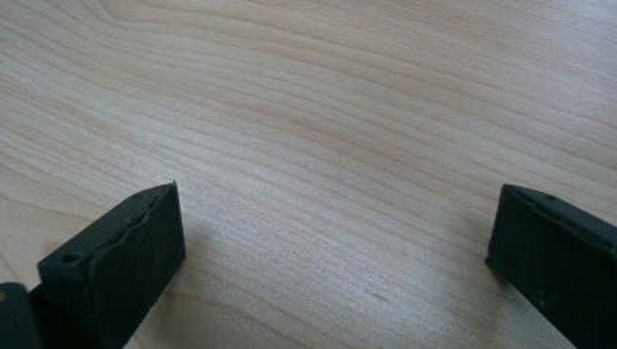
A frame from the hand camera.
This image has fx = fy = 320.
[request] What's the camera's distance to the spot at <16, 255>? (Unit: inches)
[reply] 3.8 inches
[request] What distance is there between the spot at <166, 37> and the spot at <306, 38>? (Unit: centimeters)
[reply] 6.2 centimeters
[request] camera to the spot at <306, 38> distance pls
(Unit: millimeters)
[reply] 137 millimeters
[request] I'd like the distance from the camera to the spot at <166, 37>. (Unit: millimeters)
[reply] 139 millimeters
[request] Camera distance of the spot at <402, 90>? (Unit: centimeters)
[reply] 12.4 centimeters
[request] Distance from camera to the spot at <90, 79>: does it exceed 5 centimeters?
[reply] yes
